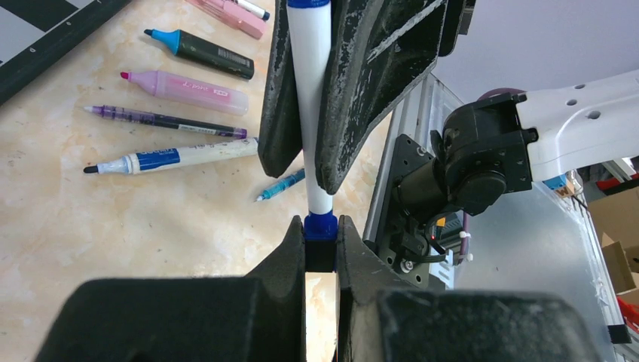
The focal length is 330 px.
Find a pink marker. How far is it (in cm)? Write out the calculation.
Pixel: (172, 87)
Endpoints: (181, 102), (187, 78)
Size in pixels = sqrt((187 - 181)^2 + (102 - 78)^2) = 25 px
True size ≈ 2.1 cm
Depth = focal length * true size / size in pixels = 330 * 2.1 / 25 = 27.7 cm
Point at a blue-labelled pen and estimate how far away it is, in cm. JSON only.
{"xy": [294, 177], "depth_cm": 30.4}
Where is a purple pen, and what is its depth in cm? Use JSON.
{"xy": [111, 112], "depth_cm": 23.5}
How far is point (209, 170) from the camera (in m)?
0.267
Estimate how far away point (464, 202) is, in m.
0.300
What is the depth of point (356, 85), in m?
0.089
